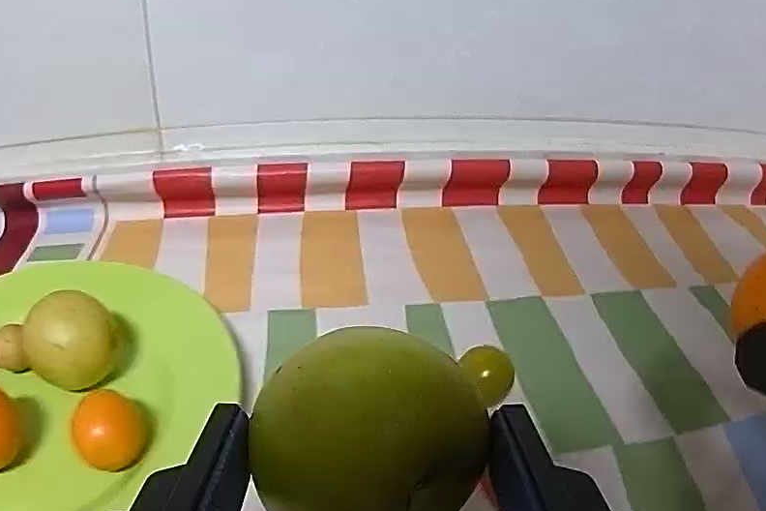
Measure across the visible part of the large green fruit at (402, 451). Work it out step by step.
True size ~ 4.5 cm
Edge pixels: (251, 424), (486, 467)
Size in the image = sqrt((486 - 251)**2 + (467 - 424)**2) = 239 px
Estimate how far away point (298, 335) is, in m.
0.320
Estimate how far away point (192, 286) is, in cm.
35.3
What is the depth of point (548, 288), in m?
0.358
